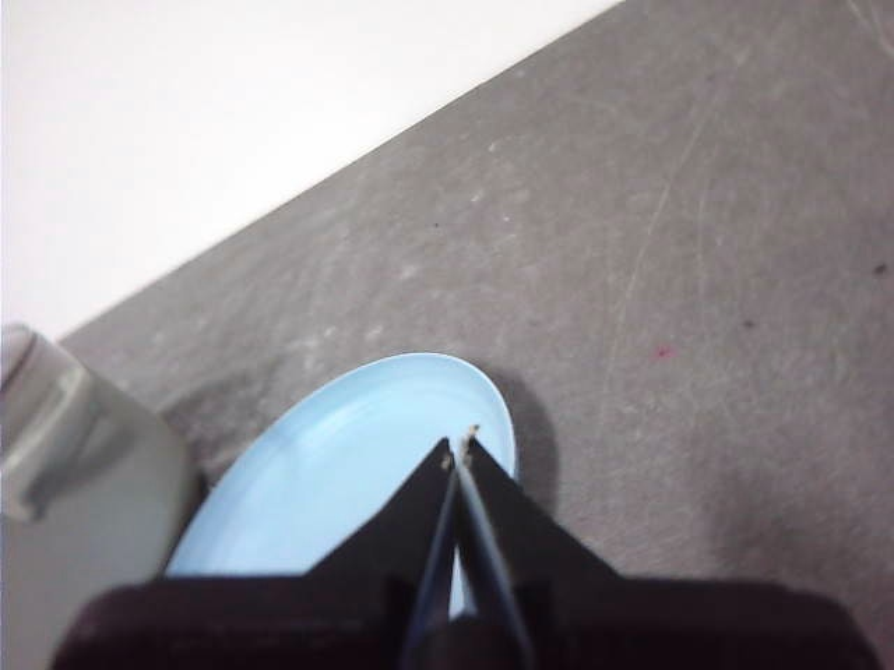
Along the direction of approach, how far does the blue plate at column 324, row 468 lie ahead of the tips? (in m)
0.182 m
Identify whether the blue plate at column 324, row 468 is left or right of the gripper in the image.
left
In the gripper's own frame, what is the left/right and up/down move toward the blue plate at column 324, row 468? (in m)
left 0.073 m; down 0.123 m
